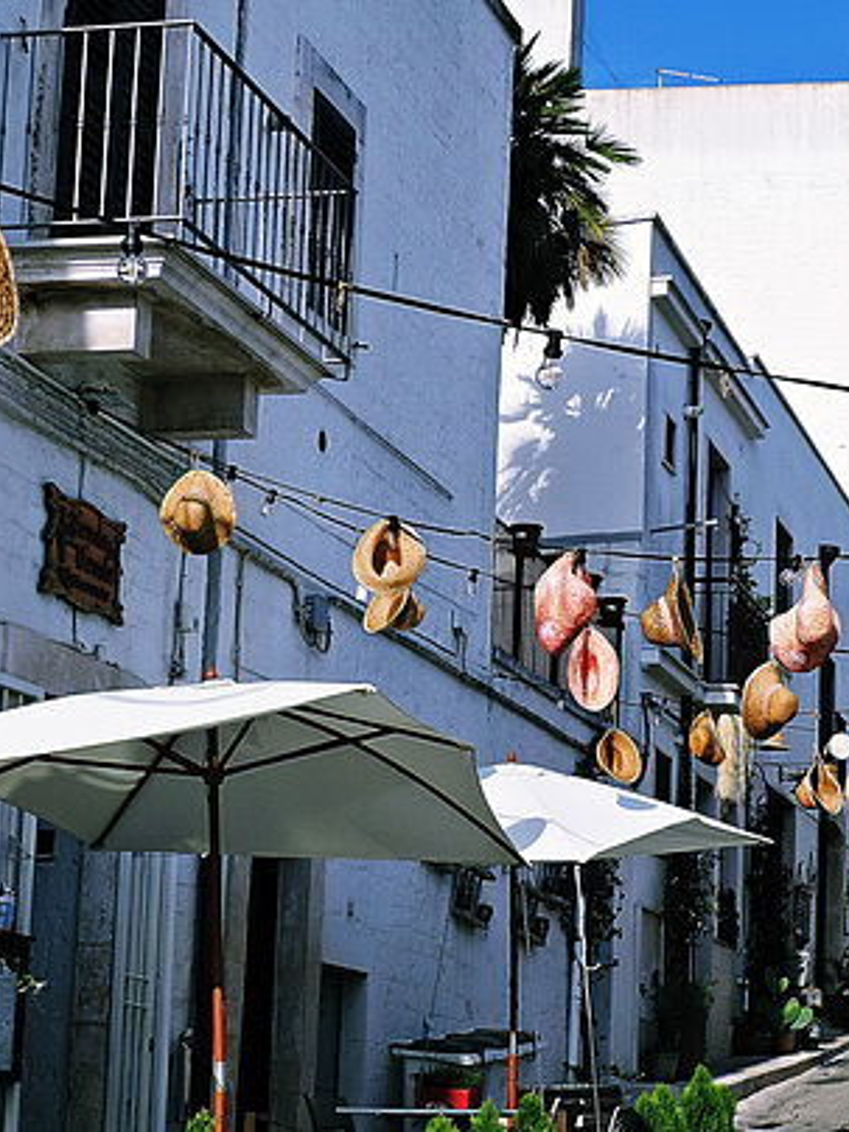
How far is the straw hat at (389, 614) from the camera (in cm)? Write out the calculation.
Edge pixels: (363, 612), (424, 612)
Real size ~ 35.3 cm
Size in pixels = 424 - 363 = 61 px
Focal length ~ 2330 px
Distance = focal length * real size / size in pixels = 2330 * 35.3 / 61 = 1348.3 cm
